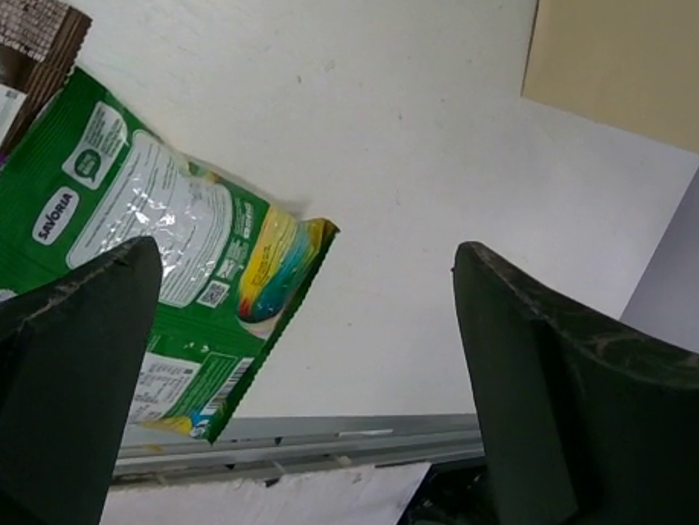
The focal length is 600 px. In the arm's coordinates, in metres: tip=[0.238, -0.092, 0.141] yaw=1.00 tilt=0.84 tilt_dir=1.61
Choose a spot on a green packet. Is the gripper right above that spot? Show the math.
Green packet: at (90, 180)
Going straight down, the gripper lands at: (128, 145)
Gap right in the picture ≈ -0.015 m
Gap up in the picture ≈ -0.011 m
Picture right, in the arm's axes = (cos(yaw), sin(yaw)) = (cos(1.00), sin(1.00)) = (0.540, 0.841)
Picture up, in the arm's axes = (-sin(yaw), cos(yaw)) = (-0.841, 0.540)
Move = gap right * picture right + gap up * picture up = -0.015 * (0.540, 0.841) + (-0.011) * (-0.841, 0.540) = (0.001, -0.019) m
New position = tip + move = (0.238, -0.092) + (0.001, -0.019) = (0.239, -0.111) m
Length of the move = sqrt(0.001^2 + (-0.019)^2) = 0.019 m
Lined up (within 0.02 m)? 0.019 < 0.02, so yes
